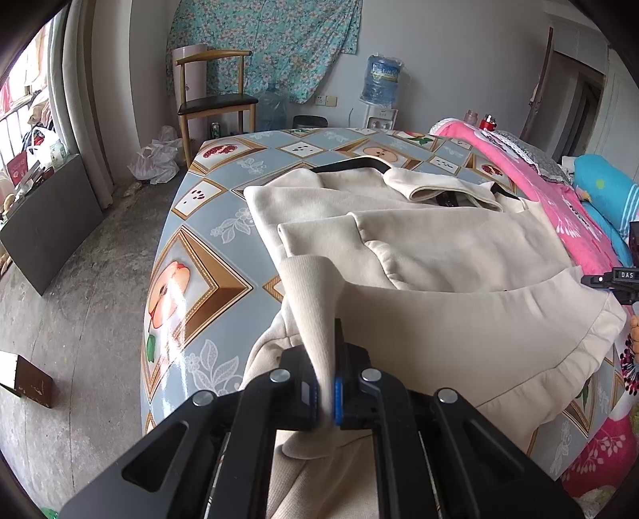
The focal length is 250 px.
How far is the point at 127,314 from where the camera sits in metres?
0.62

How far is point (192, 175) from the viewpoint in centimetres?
32.9

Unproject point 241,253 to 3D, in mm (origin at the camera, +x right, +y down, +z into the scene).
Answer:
(-70, -14, 214)

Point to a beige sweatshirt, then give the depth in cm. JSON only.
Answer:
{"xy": [459, 248], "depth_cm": 24.0}

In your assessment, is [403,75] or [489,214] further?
[403,75]

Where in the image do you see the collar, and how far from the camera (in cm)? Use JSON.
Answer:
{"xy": [423, 188], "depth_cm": 29.3}

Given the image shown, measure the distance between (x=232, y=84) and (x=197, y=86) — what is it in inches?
10.79

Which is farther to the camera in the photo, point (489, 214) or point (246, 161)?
point (246, 161)

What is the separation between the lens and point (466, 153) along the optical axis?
1.622ft

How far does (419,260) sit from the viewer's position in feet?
0.70

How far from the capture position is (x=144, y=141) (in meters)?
1.02

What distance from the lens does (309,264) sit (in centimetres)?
12.7

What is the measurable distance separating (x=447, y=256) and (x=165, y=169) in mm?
1453

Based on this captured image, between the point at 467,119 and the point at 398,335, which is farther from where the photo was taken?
the point at 467,119

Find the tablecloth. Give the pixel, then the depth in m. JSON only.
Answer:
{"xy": [187, 259], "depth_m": 0.208}

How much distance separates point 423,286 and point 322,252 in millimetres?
91

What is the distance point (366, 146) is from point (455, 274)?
33.9 cm

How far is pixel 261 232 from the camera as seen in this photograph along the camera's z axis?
22.4 cm

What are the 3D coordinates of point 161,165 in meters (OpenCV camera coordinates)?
(-0.900, -0.592, 1.097)

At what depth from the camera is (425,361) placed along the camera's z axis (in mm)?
145
